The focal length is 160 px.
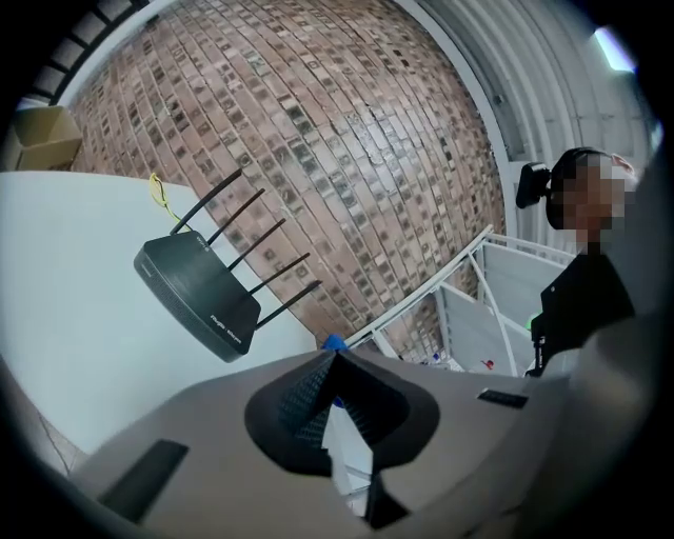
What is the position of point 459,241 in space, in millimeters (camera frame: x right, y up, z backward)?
(734, 153, -807)

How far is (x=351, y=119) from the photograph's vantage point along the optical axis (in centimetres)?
48.3

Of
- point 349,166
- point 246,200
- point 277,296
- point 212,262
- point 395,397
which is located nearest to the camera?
point 395,397

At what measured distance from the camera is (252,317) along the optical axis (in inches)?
12.93

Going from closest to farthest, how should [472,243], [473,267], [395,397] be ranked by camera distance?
[395,397] < [472,243] < [473,267]

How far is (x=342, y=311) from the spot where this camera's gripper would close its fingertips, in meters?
0.644

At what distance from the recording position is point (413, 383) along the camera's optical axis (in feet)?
0.179

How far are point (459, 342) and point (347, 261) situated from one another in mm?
1002

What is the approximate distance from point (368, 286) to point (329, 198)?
422 millimetres

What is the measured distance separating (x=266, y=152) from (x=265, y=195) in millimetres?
156

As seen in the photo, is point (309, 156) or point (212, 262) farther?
point (309, 156)

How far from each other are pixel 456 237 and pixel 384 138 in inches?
26.13

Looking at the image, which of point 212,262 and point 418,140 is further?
point 418,140

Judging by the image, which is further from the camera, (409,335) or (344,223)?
(409,335)

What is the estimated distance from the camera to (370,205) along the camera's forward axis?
611mm

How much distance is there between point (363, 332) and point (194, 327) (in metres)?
0.683

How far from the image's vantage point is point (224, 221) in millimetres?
492

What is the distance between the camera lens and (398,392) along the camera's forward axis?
0.051m

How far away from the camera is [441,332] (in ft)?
3.417

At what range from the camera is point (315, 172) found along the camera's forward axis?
522 millimetres

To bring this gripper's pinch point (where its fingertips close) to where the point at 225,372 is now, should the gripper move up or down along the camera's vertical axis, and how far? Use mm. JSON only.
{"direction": "down", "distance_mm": 132}

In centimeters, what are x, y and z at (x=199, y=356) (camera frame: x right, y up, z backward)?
(-22.2, -14.4, -18.9)

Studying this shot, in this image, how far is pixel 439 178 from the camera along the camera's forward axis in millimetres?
650

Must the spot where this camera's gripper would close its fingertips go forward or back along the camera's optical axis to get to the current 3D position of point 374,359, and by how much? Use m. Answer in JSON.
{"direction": "back", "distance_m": 0.025}

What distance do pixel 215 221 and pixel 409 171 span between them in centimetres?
80.9

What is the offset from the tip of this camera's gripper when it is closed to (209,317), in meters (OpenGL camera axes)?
(-0.219, -0.030, -0.105)

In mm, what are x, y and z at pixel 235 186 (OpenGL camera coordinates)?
(-355, 282, -467)
